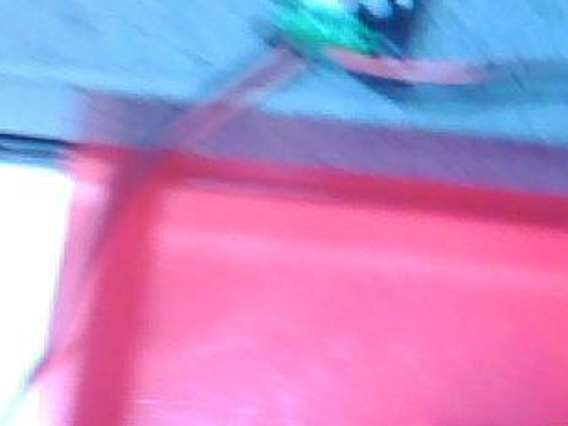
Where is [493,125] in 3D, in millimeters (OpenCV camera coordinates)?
(50, -21, 215)

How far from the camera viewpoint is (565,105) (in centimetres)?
21.5

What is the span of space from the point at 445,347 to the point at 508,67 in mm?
111

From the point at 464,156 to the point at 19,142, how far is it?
16.7 centimetres

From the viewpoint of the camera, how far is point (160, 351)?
30.1 centimetres

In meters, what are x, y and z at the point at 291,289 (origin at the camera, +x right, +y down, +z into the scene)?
(0.002, 0.026, 0.304)

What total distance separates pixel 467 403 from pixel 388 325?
0.036 metres

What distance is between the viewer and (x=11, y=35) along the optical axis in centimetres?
23.1

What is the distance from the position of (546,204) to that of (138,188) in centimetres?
12.9

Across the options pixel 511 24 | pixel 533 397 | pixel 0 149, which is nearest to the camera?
pixel 511 24

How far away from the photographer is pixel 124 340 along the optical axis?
11.63 inches

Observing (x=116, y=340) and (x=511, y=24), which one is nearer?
(x=511, y=24)

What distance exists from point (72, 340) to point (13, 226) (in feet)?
0.200

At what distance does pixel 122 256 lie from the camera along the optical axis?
294mm

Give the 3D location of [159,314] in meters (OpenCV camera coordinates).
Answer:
(-0.042, 0.034, 0.304)

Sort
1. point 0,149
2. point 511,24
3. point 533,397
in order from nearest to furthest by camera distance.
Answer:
point 511,24 → point 533,397 → point 0,149

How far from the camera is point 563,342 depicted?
29.2cm

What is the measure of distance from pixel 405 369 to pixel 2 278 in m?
0.139

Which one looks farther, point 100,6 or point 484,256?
point 484,256

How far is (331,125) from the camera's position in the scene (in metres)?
0.224

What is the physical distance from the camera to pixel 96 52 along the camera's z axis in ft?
0.748

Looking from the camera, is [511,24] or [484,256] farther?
[484,256]

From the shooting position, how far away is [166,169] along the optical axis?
0.302 m
